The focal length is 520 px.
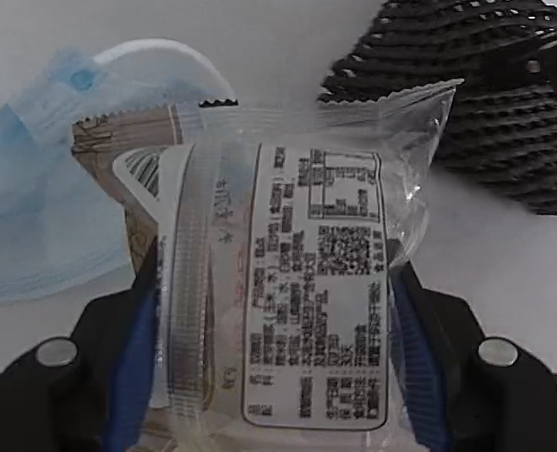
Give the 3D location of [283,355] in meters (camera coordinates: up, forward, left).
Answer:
(-0.026, 0.101, -0.001)

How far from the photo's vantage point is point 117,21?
0.226 metres

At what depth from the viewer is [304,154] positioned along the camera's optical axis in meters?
0.121

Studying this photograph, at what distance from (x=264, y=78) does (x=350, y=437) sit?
165mm

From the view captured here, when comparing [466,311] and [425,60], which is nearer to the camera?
[466,311]

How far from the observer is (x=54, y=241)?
190 mm

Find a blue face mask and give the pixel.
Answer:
(5,208)

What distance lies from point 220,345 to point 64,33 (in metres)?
0.188

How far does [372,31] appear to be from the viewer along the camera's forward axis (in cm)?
20.4

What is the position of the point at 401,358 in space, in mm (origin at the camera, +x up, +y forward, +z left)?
(-27, 99, -24)

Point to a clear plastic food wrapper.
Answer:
(284,258)

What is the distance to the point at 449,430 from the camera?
0.072 meters

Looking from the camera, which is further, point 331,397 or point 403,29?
point 403,29

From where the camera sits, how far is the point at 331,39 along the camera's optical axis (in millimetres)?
229

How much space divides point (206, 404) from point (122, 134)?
75mm

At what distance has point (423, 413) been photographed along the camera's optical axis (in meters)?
0.084

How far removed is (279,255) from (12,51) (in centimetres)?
19.1

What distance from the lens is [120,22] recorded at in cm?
22.6

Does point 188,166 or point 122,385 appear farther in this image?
point 188,166
